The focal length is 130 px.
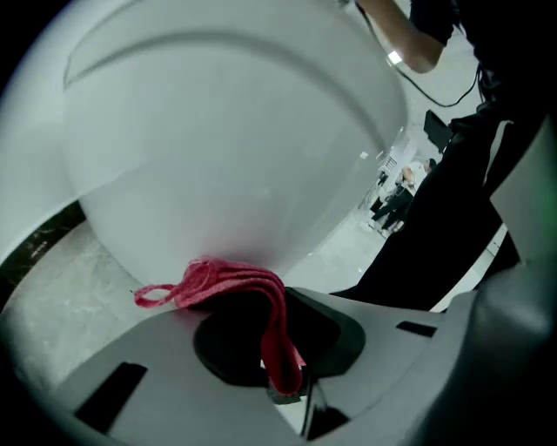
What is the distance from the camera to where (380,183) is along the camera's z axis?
2.726m

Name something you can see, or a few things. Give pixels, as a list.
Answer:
- red cloth (248, 287)
